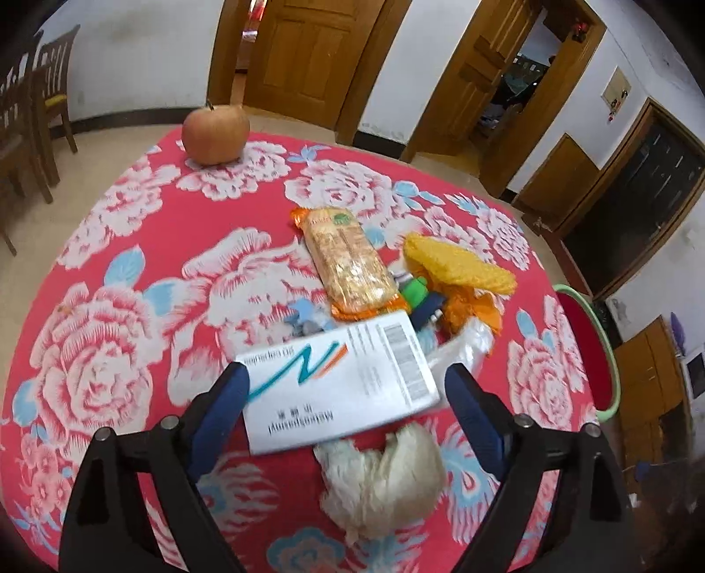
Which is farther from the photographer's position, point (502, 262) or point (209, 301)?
point (502, 262)

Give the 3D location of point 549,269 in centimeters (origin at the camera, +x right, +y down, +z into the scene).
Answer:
(148.1, -16.2, 160.3)

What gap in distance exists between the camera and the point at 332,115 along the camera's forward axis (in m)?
1.572

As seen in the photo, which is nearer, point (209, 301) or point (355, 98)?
point (209, 301)

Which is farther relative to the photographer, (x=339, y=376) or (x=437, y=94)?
(x=437, y=94)

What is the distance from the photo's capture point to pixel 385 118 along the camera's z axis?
1.443 m

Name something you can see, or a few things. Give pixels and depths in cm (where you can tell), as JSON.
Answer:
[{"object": "apple", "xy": [216, 132], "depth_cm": 19.5}, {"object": "crumpled tissue", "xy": [388, 481], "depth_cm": 8.4}, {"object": "orange wrapper", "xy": [472, 309]}, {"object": "white medicine box", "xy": [339, 388], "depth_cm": 11.1}, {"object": "cracker packet", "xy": [348, 260], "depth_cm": 17.8}, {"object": "red floral tablecloth", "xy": [132, 273], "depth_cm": 14.0}]

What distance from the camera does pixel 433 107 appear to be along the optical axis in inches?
53.87

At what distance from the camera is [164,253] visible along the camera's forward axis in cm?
15.8

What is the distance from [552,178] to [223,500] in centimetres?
269.7

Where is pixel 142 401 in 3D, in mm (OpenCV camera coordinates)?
(-109, 58, 102)

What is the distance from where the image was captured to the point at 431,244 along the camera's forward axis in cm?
20.3

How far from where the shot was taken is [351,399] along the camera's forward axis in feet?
0.356

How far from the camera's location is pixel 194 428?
2.45 inches

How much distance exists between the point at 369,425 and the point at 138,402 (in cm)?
12.0

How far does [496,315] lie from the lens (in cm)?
20.4

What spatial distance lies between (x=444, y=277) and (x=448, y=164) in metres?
2.285

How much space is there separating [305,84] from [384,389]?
1994 mm
